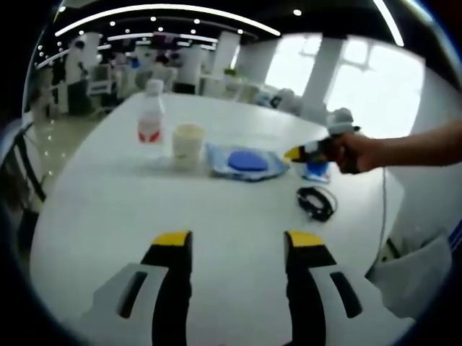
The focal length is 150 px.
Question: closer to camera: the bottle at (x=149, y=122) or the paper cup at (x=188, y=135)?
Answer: the bottle

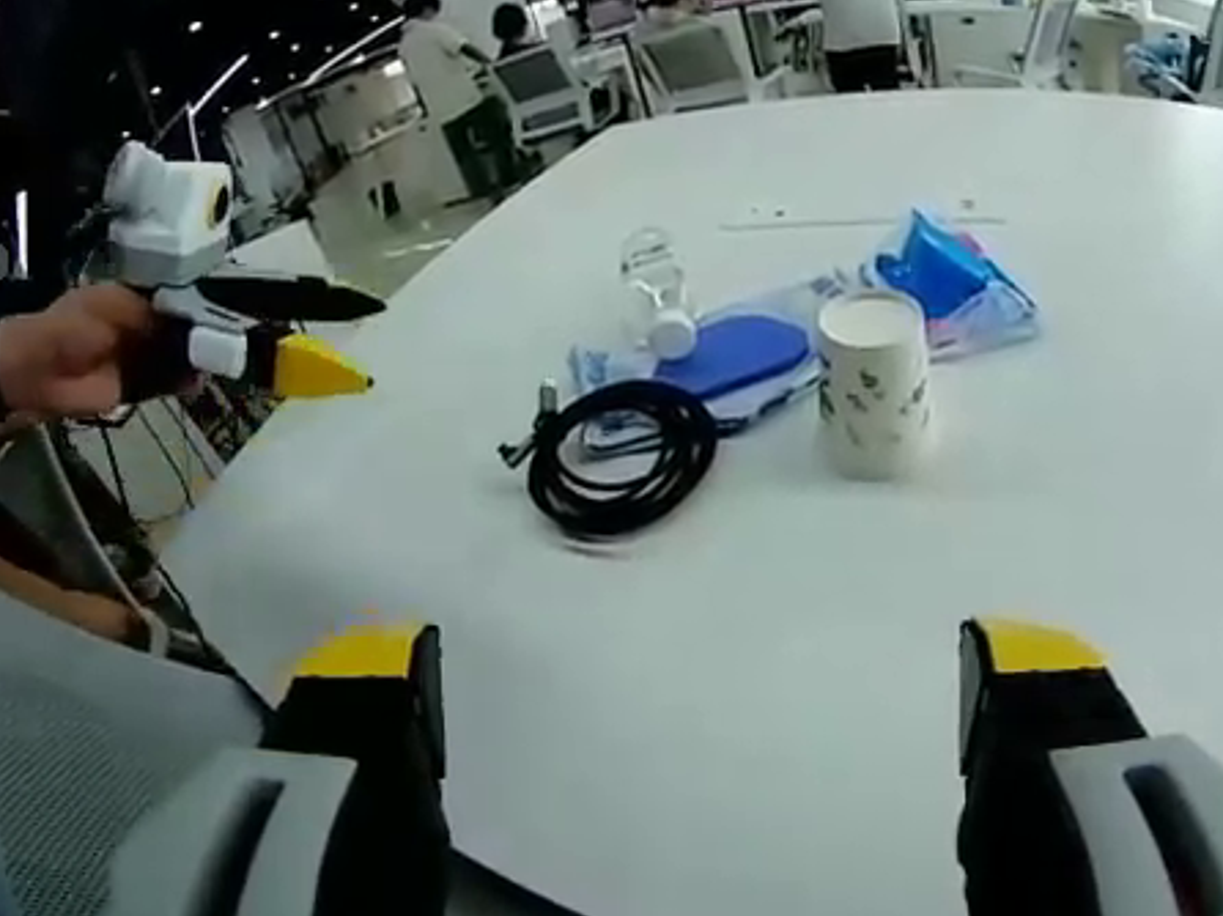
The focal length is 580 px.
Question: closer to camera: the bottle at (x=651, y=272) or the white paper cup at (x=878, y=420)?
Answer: the white paper cup

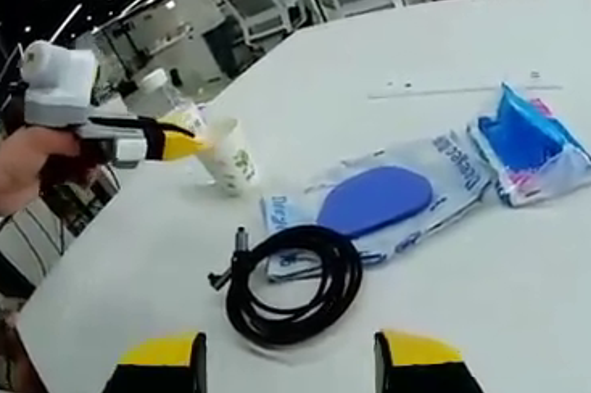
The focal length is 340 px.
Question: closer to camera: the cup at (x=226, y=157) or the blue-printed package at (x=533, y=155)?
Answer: the blue-printed package

